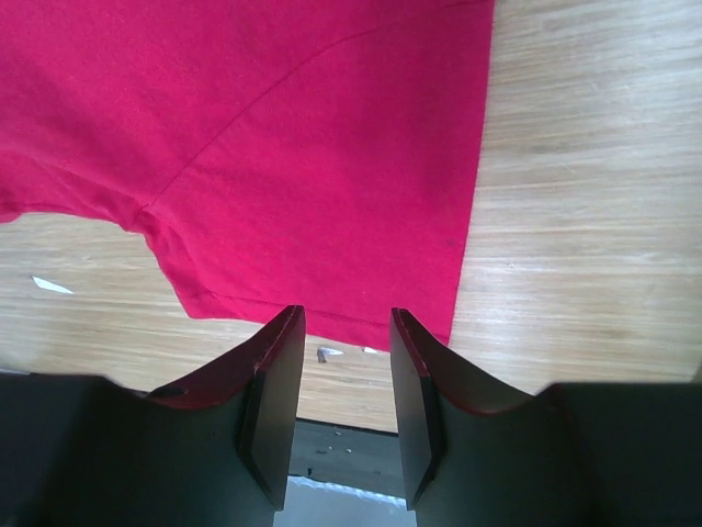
the red cloth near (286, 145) lateral side vs the fingertips ... Left.
remaining TCP advance to the small white scrap near (45, 284) ... 0.117 metres.
the red cloth forward offset from the jaw tips along the tool axis ... 0.070 metres.
the small white scrap near (45, 284) left/right from fingers ... 0.238 metres left.
